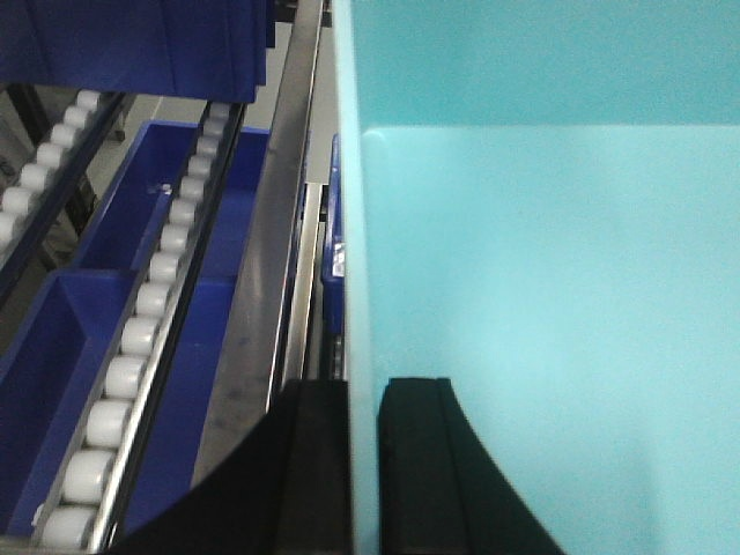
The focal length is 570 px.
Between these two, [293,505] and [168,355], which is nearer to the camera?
[293,505]

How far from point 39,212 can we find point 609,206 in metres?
0.48

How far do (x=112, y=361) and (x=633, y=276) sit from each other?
343 mm

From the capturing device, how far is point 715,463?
19.1 cm

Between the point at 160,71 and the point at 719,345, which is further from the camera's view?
the point at 160,71

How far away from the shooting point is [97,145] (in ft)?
2.02

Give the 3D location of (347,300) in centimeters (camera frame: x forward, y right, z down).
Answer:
(11.4, -0.1, 0.9)

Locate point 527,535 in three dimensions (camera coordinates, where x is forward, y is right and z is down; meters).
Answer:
(0.072, 0.022, 0.035)

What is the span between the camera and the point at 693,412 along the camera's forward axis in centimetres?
19.6

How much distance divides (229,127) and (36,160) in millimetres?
195

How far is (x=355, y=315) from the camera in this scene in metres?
0.11

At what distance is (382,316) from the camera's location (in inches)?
8.34

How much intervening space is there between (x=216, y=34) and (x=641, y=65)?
462 mm

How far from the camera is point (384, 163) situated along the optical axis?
235mm

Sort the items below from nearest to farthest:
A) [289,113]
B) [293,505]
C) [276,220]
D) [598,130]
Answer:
[293,505] → [598,130] → [276,220] → [289,113]

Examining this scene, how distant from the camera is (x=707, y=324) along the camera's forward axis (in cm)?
20.3

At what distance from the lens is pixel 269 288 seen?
0.43 m

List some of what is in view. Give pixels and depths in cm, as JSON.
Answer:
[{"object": "pale sky-blue bin", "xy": [545, 290], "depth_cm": 20.7}]
